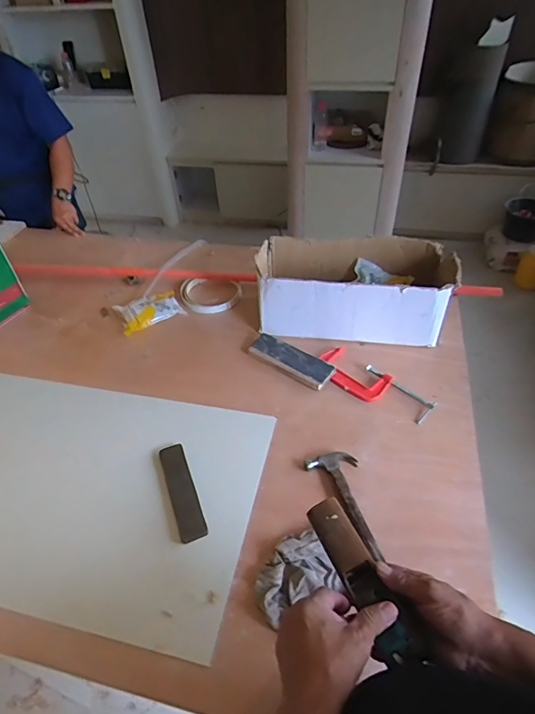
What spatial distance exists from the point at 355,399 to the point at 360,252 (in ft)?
1.368

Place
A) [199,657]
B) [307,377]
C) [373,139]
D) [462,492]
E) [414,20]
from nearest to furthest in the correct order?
[199,657]
[462,492]
[307,377]
[414,20]
[373,139]

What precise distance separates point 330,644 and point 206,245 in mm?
1266

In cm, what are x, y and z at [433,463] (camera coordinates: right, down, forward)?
(32.9, 21.1, 84.7)

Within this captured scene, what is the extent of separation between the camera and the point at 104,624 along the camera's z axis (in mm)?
654

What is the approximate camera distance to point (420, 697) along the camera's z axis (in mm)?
428

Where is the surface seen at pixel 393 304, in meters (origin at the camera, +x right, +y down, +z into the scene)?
(0.290, -0.122, 0.985)

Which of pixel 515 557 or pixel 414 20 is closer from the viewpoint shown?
pixel 515 557

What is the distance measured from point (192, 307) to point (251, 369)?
0.309 metres

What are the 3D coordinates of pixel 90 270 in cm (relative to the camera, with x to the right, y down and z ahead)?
(-56.2, -27.5, 136.1)

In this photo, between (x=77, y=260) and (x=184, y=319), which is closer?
(x=184, y=319)

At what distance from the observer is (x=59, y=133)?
1.582 m

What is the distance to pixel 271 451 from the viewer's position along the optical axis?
2.854 ft

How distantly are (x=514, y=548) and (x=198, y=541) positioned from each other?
1322mm

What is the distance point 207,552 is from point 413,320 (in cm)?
67.3

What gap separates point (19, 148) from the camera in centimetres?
157.8

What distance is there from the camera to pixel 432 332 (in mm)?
1029

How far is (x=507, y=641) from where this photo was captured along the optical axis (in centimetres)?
42.3

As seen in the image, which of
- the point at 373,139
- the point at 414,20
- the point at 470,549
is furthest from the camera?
the point at 373,139

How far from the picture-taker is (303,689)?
385 mm

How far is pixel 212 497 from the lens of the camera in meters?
0.799

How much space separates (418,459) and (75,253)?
1.294 m
